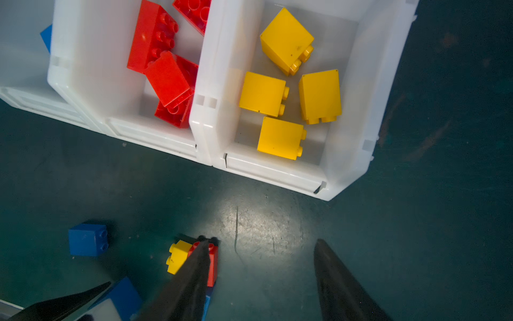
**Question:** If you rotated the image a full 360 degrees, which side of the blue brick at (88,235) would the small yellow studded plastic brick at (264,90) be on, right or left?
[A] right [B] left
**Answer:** A

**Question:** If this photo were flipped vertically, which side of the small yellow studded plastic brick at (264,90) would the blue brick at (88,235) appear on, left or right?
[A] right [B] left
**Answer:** B

